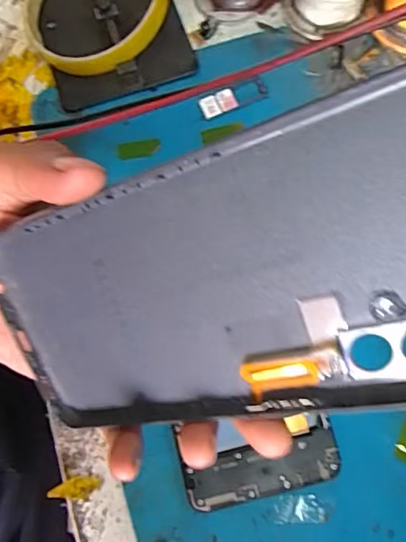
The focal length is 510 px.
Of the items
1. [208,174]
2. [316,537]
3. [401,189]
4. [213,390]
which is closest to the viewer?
[401,189]

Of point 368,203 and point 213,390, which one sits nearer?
point 368,203

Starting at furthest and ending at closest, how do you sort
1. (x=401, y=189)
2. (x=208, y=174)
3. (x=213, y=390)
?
(x=213, y=390)
(x=208, y=174)
(x=401, y=189)

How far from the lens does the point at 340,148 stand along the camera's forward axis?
116mm

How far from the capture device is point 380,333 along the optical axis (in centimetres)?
12.4

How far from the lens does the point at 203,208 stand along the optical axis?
0.137 meters

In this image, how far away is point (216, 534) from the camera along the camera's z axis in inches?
8.64

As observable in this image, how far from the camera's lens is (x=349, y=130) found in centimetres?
11.3

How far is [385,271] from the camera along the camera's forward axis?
120 mm

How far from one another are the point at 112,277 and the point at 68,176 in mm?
35

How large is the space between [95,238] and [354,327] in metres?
0.082

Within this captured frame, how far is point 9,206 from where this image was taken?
17.5cm

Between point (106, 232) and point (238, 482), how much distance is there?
0.133 m

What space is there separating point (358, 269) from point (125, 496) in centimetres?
16.6

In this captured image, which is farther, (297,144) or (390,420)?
(390,420)

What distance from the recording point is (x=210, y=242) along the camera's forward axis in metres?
0.140

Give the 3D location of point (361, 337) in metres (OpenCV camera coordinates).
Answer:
(0.041, 0.017, 0.127)

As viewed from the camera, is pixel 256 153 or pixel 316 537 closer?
pixel 256 153

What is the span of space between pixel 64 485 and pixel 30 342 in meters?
0.084

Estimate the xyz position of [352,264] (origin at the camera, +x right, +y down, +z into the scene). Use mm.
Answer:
(37, -1, 124)

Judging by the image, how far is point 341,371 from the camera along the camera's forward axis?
13.3 cm

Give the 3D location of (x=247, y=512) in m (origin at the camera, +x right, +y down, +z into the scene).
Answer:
(0.021, 0.112, 0.222)

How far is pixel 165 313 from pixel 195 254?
0.024 metres
